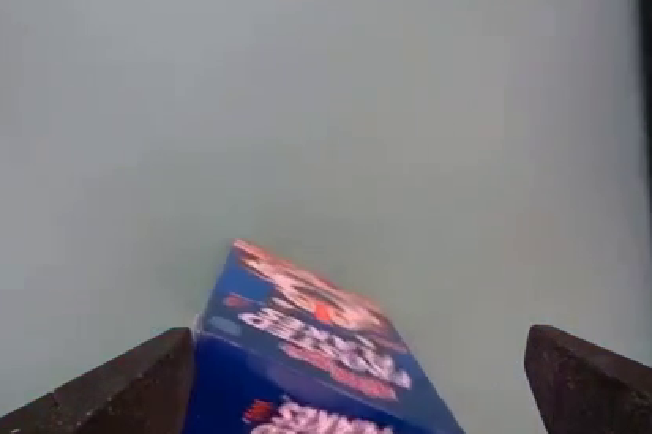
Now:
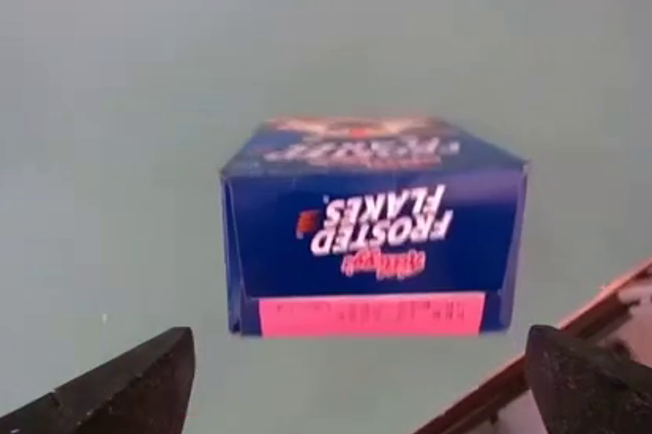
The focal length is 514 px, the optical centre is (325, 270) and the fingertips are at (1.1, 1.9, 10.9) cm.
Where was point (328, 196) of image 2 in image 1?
[288, 395]
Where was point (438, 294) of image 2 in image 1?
out of view
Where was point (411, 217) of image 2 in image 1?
out of view
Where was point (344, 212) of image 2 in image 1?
[296, 416]
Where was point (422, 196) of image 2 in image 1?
[369, 430]
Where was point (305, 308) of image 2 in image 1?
out of view
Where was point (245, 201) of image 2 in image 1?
[214, 367]
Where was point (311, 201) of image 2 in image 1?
[271, 393]
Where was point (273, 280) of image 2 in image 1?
out of view
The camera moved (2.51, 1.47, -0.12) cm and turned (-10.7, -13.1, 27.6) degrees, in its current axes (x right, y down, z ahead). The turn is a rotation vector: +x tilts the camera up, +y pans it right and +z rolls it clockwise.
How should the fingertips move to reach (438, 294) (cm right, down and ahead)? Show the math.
Match in image 1: out of view, so can't triangulate
Estimated depth ≈ 11.3 cm
Right of the camera = (x - centre x) · depth / focal length = (438 - 325) · 11.3 / 514 = 2.5 cm
Down from the camera = (y - centre y) · depth / focal length = (294 - 270) · 11.3 / 514 = 0.5 cm
Offset = (right, down, depth) - fingertips = (2.5, 0.5, 11.3) - (1.1, 1.9, 10.9) = (1.4, -1.4, 0.4) cm
If I closed now, would that point be between the fingertips? maybe
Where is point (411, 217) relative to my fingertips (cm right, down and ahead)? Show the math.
Match in image 1: out of view, so can't triangulate
Estimated depth ≈ 10.6 cm
Right of the camera = (x - centre x) · depth / focal length = (411 - 325) · 10.6 / 514 = 1.8 cm
Down from the camera = (y - centre y) · depth / focal length = (217 - 270) · 10.6 / 514 = -1.1 cm
Offset = (right, down, depth) - fingertips = (1.8, -1.1, 10.6) - (1.1, 1.9, 10.9) = (0.7, -3.0, -0.3) cm
If I closed now, would that point be between the fingertips? no
